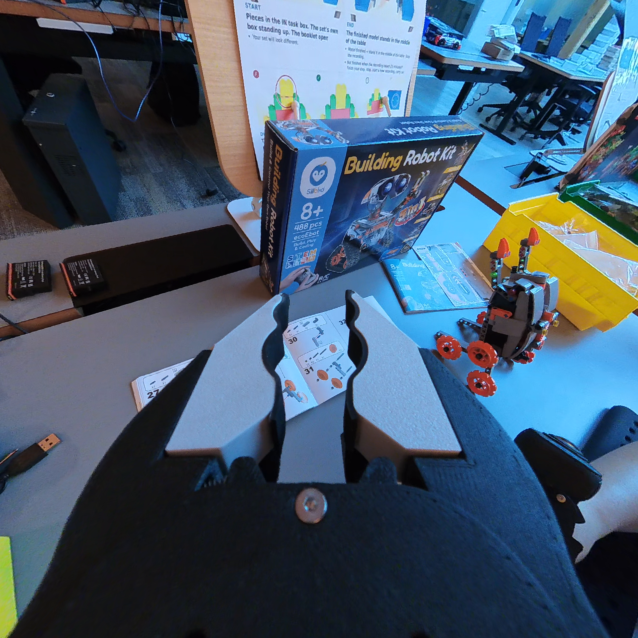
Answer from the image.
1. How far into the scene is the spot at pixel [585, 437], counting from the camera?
around 0.394 m
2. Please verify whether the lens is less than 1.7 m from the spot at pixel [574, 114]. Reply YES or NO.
NO
